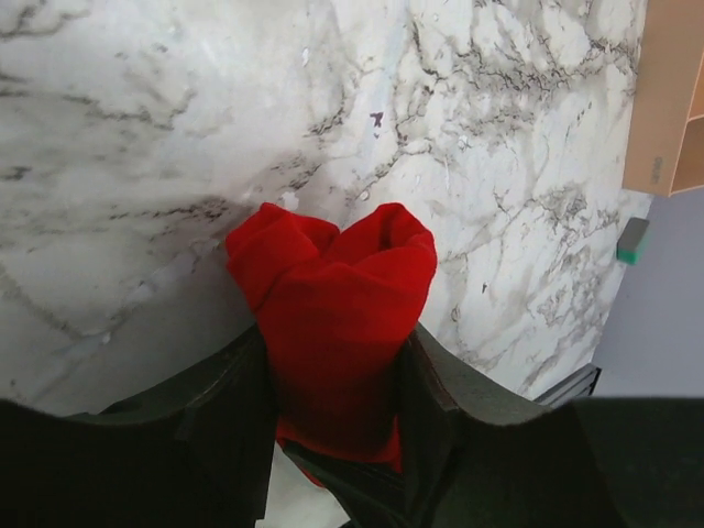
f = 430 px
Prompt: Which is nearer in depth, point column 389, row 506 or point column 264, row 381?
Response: point column 264, row 381

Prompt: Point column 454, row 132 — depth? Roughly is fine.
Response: 20 centimeters

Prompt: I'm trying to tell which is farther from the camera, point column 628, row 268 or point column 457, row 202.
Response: point column 628, row 268

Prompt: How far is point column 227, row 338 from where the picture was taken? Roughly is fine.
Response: 14 centimeters

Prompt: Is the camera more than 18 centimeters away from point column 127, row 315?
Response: no

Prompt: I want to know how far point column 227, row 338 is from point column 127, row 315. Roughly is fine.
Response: 3 centimeters

